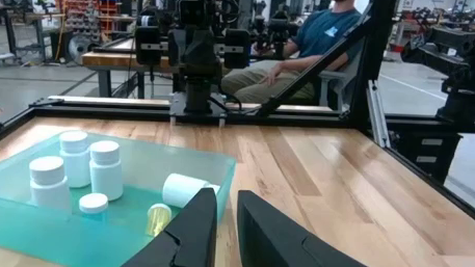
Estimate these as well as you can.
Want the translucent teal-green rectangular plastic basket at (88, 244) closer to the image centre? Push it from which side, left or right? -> left
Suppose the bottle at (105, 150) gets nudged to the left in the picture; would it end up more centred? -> no
